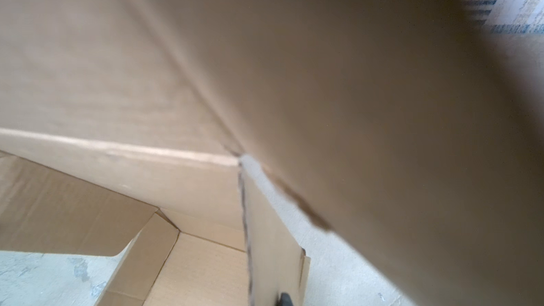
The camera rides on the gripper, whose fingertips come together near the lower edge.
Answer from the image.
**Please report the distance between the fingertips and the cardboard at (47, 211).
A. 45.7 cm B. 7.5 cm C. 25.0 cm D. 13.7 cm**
D

